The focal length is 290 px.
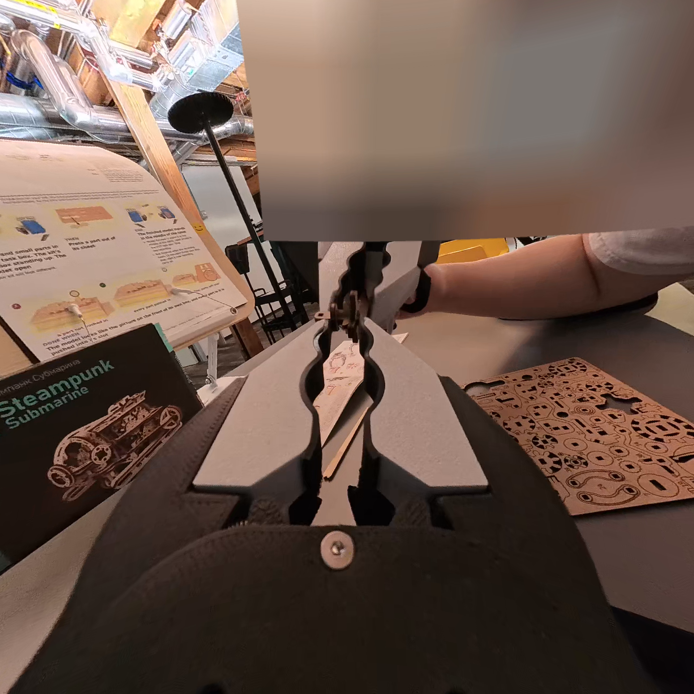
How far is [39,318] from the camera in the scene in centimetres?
33.8

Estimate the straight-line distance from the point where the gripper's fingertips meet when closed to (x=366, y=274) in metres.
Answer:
0.10

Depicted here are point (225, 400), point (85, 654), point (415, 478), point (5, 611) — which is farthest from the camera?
point (5, 611)

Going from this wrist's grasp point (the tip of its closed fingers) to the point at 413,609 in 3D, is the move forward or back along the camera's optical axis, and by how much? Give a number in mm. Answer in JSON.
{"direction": "back", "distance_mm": 109}

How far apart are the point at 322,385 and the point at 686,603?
0.18 metres

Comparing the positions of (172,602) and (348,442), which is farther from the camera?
(348,442)

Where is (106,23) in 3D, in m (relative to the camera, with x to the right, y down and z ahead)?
(-1.801, -2.427, 2.183)

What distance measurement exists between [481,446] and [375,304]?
0.365ft

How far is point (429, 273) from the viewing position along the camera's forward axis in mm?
314

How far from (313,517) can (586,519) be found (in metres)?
0.18

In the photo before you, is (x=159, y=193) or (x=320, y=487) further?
(x=159, y=193)

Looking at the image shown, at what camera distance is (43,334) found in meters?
0.34

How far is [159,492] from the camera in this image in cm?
6.3

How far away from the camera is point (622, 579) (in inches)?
5.44

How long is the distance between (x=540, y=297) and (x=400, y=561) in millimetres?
359

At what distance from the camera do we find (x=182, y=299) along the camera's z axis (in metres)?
0.46

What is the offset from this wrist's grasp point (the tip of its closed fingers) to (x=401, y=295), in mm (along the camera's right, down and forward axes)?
(35, -18, 30)

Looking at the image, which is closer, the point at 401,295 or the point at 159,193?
the point at 401,295

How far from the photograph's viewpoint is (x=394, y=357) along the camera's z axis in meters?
0.10

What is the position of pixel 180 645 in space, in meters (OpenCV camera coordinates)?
(-0.023, 0.041, 0.041)

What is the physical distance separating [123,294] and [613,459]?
554 mm

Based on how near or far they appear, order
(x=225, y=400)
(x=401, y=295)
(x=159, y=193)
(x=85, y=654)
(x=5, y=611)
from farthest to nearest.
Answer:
(x=159, y=193)
(x=5, y=611)
(x=401, y=295)
(x=225, y=400)
(x=85, y=654)

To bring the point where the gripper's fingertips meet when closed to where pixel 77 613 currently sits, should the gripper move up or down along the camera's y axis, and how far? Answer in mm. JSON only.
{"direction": "down", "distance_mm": 57}

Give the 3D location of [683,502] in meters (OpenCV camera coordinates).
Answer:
(0.184, 0.085, 0.159)

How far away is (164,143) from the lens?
267.5 centimetres

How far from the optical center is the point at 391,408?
0.08 metres

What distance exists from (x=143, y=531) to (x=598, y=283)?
41.6 cm
